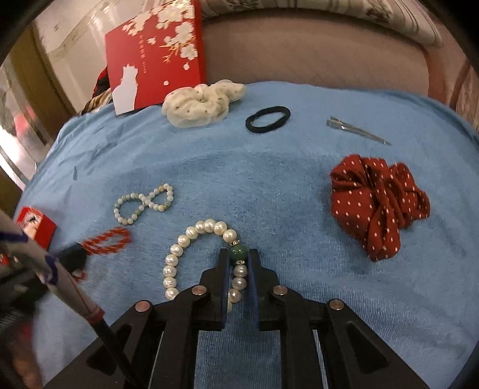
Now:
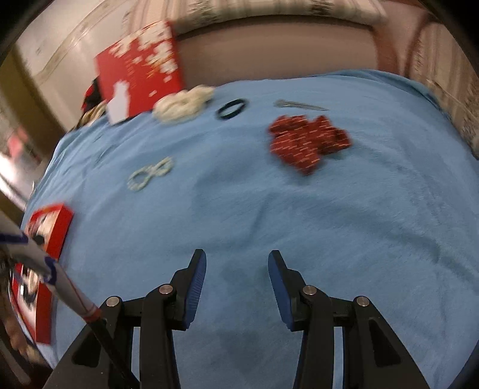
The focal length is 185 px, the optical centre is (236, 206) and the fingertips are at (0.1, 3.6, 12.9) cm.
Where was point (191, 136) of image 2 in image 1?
[206, 155]
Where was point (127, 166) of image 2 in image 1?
[117, 183]
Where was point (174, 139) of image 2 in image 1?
[183, 154]
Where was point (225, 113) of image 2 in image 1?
[258, 124]
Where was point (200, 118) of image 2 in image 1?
[222, 126]
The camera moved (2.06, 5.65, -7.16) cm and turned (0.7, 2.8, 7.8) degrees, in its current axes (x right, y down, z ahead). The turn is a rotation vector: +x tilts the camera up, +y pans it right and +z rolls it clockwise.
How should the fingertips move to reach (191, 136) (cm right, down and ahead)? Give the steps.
In image 1: (206, 155)
Lens distortion: too large to triangulate
Depth: about 24.4 cm
Right of the camera: about -6.4 cm
Down from the camera: about -10.0 cm
Offset = (right, down, depth) - fingertips = (-6.4, -10.0, 24.4) - (0.1, 3.6, 12.9) = (-6.5, -13.6, 11.5) cm
Is that point where the fingertips would close? no
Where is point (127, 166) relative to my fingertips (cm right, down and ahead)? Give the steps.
In image 1: (117, 183)
Lens distortion: too large to triangulate
Depth: about 24.8 cm
Right of the camera: about -17.0 cm
Down from the camera: about -6.2 cm
Offset = (right, down, depth) - fingertips = (-17.0, -6.2, 24.8) - (0.1, 3.6, 12.9) = (-17.1, -9.8, 11.9) cm
Is that point where the fingertips would close? no
